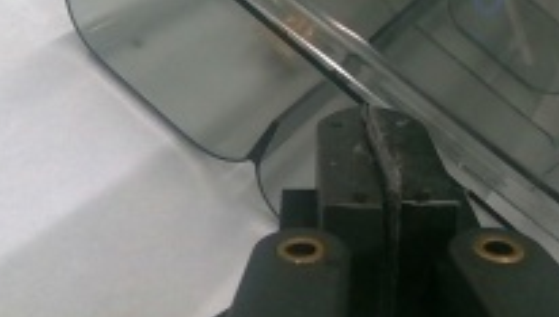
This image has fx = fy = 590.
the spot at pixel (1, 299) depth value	0.11m
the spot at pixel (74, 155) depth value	0.13m
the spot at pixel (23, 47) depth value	0.14m
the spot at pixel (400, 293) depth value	0.08m
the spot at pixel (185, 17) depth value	0.12m
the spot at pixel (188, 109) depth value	0.14m
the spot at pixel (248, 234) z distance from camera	0.13m
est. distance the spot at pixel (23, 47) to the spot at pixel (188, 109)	0.04m
